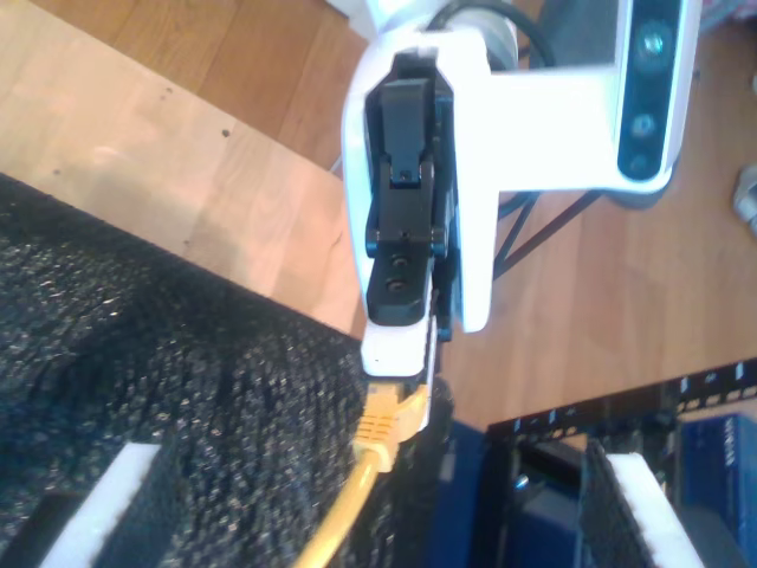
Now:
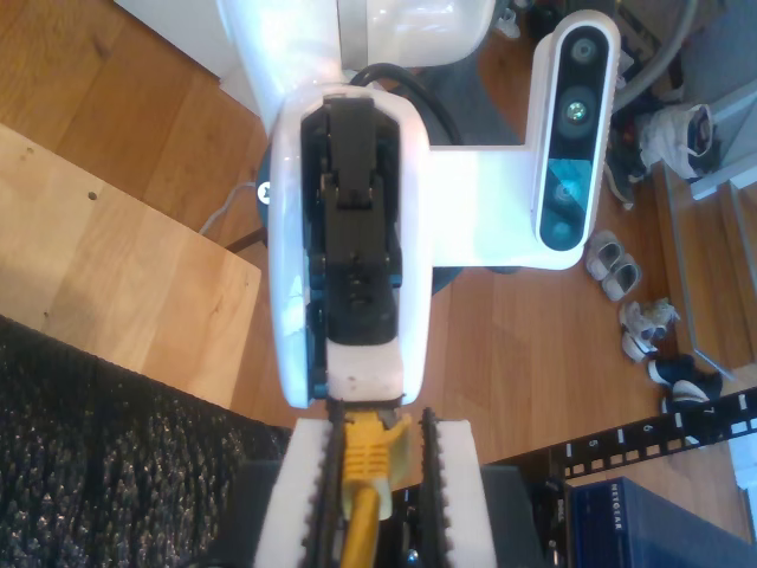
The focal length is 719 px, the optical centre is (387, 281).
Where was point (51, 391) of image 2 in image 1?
[189, 308]
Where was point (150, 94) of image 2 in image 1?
[283, 35]
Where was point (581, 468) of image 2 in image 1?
[696, 402]
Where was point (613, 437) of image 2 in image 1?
[732, 372]
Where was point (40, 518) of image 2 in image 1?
[179, 421]
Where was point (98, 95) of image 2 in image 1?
[235, 38]
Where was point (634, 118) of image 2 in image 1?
out of view
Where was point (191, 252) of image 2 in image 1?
[314, 186]
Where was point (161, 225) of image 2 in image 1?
[287, 160]
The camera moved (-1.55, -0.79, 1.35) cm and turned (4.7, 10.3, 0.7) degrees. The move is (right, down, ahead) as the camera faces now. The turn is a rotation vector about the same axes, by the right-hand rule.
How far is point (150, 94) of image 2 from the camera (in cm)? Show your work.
Same point in image 1: (283, 35)
Lens distortion: small
Corrected for the turn = (283, 35) rotated by (-4.7, -10.3, -0.7) degrees = (148, 92)
Disparity in x = 148 - 150 = -2 px, too small to triangulate
Depth ≈ 176.7 cm
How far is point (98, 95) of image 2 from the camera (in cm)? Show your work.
Same point in image 1: (235, 38)
Lens distortion: small
Corrected for the turn = (235, 38) rotated by (-4.7, -10.3, -0.7) degrees = (96, 93)
Disparity in x = 96 - 98 = -2 px, too small to triangulate
Depth ≈ 166.3 cm
